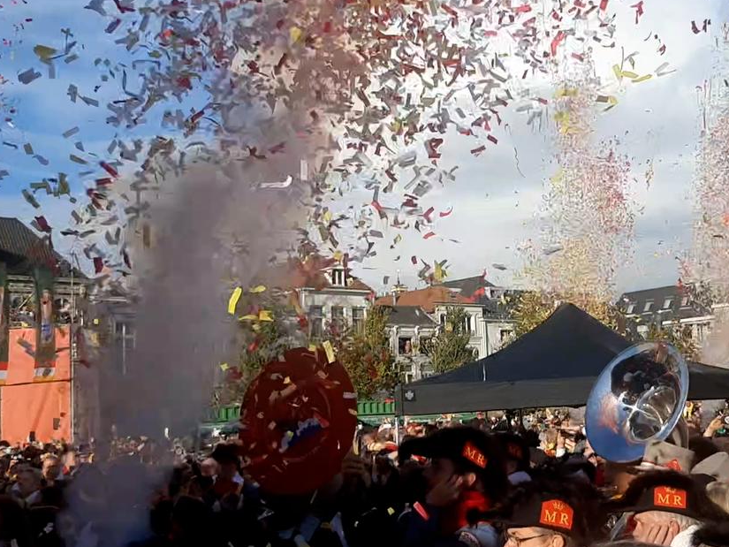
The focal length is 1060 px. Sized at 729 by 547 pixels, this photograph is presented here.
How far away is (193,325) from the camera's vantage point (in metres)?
5.28

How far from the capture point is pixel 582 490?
4517mm

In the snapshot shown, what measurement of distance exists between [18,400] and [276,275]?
83.7 inches

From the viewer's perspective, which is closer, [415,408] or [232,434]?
[232,434]

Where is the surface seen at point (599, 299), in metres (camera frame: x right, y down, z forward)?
(4.00, 0.44, 17.86)

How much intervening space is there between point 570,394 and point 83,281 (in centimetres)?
506

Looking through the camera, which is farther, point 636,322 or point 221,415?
point 636,322

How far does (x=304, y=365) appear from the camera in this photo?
18.3ft

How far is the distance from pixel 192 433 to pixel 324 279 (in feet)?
3.93

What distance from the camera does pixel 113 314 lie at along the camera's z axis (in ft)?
17.4

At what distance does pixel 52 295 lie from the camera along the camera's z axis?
5872 millimetres

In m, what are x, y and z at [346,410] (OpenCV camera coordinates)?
(-0.09, 0.74, 5.69)

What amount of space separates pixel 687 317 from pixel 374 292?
81.9 feet

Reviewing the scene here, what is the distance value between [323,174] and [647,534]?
2.53 metres

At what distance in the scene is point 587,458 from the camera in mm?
7862

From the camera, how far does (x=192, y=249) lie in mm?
5322

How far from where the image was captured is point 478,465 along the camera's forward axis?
19.8 ft

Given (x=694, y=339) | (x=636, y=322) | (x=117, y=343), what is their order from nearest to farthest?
(x=117, y=343), (x=694, y=339), (x=636, y=322)

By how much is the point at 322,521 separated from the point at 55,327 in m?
1.87

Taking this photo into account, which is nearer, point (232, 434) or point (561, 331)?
point (232, 434)

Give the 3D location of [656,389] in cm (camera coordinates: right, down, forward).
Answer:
(194, 77, 695)

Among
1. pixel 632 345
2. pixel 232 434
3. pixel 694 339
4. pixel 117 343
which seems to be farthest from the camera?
pixel 694 339

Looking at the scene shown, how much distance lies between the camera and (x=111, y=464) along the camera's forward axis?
16.8 ft
